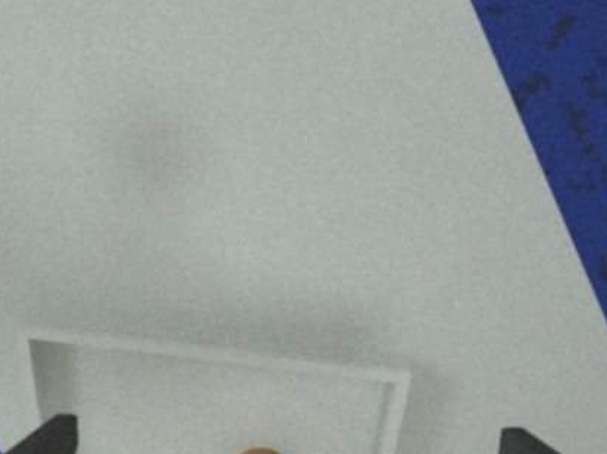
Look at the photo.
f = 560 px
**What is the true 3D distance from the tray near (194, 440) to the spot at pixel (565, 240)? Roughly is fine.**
0.21 meters

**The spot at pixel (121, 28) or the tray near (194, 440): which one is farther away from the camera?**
The tray near (194, 440)

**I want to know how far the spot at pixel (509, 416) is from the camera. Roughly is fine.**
0.29 meters

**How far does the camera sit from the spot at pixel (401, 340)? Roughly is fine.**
0.27 meters

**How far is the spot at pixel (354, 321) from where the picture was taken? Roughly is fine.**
0.27 meters

